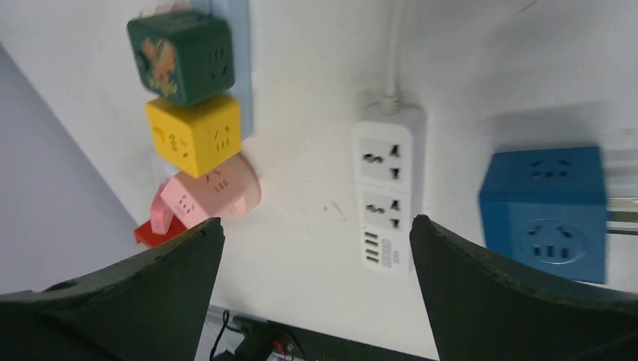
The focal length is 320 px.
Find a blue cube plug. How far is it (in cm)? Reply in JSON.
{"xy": [543, 195], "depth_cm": 16.9}
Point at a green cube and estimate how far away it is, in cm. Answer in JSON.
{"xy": [180, 39], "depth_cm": 22.5}
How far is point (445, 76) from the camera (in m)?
0.219
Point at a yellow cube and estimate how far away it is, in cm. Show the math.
Location: (195, 131)
Endpoints: (153, 139), (240, 134)
Apparent size = sqrt((240 - 153)^2 + (139 - 134)^2) = 87 px
Real size: about 7.9 cm
Depth = focal length * real size / apparent size = 320 * 7.9 / 87 = 29.1 cm
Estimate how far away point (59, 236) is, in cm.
70.8
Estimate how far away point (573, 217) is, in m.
0.164
